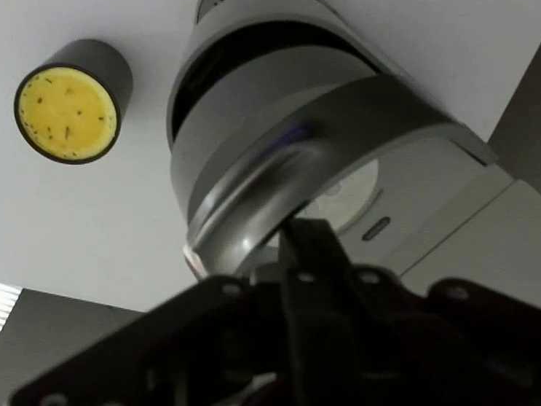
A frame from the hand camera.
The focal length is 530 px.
<question>Can you measure pixel 330,254 to pixel 163,181 in mm?</question>
<answer>465</answer>
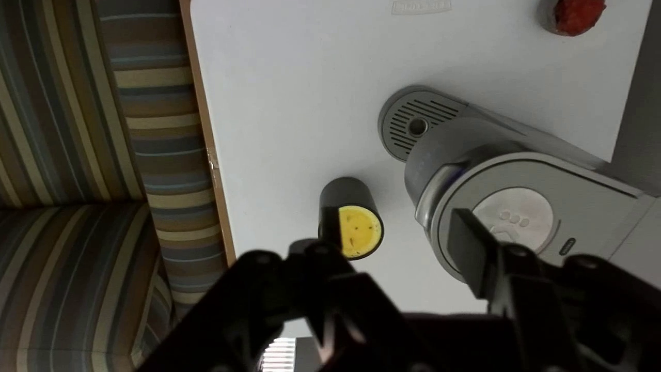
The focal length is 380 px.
<question>Can you measure pixel 315,19 to pixel 219,244 in mm?</question>
<answer>428</answer>
